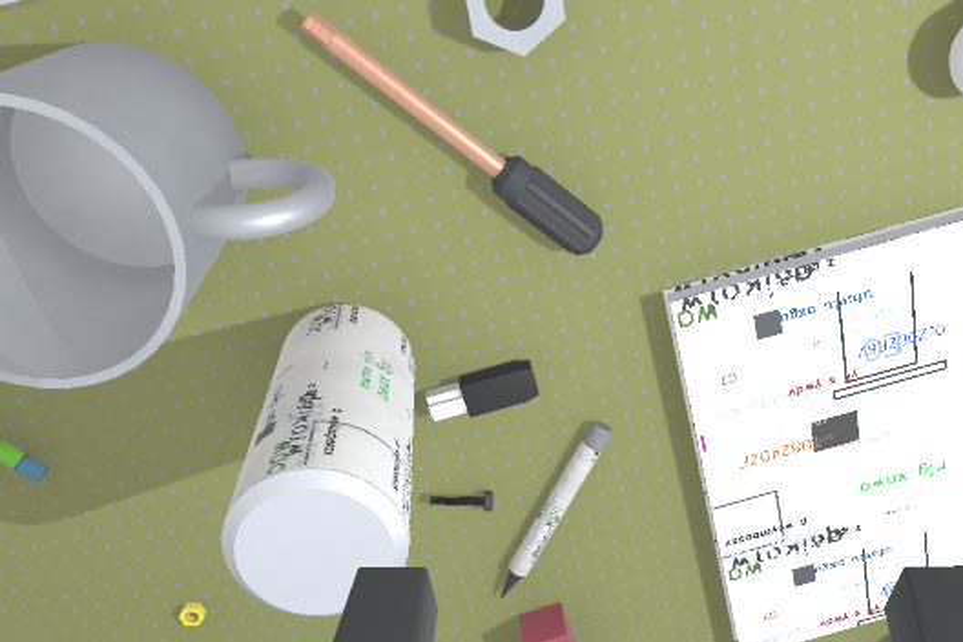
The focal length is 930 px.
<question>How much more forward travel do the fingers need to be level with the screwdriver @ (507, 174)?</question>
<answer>223 millimeters.</answer>
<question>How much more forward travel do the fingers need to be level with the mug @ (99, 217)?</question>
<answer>209 millimeters.</answer>
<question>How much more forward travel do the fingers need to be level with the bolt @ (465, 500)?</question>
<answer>177 millimeters.</answer>
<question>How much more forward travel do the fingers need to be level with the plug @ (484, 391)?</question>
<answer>193 millimeters.</answer>
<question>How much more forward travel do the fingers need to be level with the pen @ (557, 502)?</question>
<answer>178 millimeters.</answer>
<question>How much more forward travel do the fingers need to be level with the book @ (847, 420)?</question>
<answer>203 millimeters.</answer>
